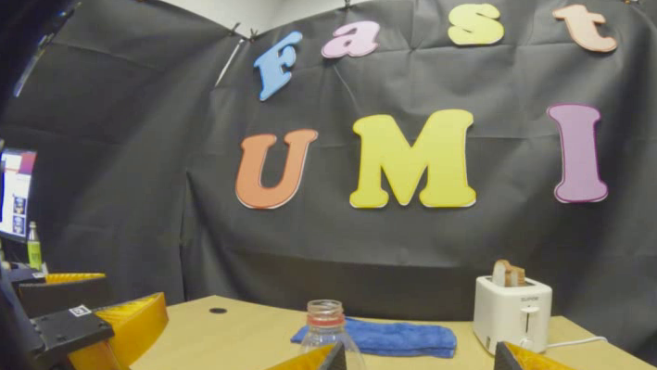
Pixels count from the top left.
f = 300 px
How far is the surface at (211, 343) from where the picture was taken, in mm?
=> About 551 millimetres
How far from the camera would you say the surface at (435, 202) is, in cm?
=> About 73.9 centimetres
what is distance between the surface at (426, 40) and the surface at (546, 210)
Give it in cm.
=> About 82.4 centimetres
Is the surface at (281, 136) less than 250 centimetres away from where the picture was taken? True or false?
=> True
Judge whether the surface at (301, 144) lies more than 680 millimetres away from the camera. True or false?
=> True
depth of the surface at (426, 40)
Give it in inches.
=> About 38.0 inches
